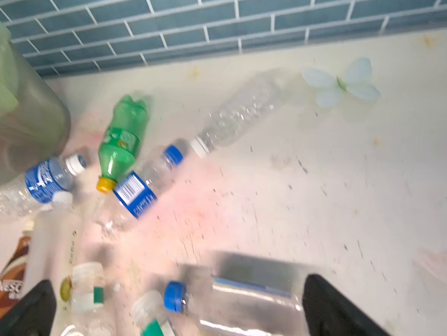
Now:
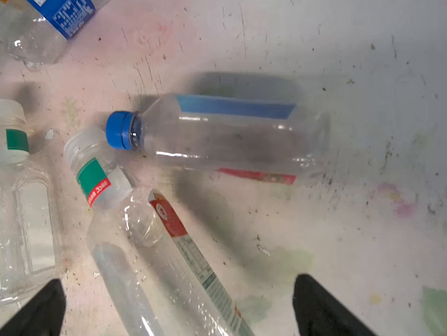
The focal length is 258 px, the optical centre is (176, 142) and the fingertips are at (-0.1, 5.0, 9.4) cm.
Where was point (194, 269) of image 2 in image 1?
out of view
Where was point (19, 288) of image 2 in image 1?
out of view
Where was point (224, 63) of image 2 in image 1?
[244, 246]
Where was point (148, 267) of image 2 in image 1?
out of view
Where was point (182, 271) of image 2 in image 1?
out of view
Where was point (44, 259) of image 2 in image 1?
out of view
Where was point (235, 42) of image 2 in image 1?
[251, 231]
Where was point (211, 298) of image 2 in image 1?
out of view
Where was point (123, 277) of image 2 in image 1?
out of view
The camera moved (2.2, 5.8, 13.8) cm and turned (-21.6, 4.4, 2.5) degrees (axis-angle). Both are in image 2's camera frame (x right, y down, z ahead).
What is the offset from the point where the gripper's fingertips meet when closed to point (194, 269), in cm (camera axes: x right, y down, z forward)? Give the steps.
Match in image 1: out of view, so can't triangulate
Depth ≈ 16.9 cm
Right of the camera ≈ 1.2 cm
Down from the camera ≈ 7.8 cm
Offset = (right, down, depth) - fingertips = (1.2, 7.8, 16.9) - (-0.1, 5.0, 9.4) = (1.3, 2.8, 7.5) cm
Between the fingers? no
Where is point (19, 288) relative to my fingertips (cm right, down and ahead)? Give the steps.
Match in image 1: out of view, so can't triangulate
Depth ≈ 19.4 cm
Right of the camera ≈ -11.9 cm
Down from the camera ≈ 10.2 cm
Offset = (right, down, depth) - fingertips = (-11.9, 10.2, 19.4) - (-0.1, 5.0, 9.4) = (-11.8, 5.2, 10.0) cm
Between the fingers? no
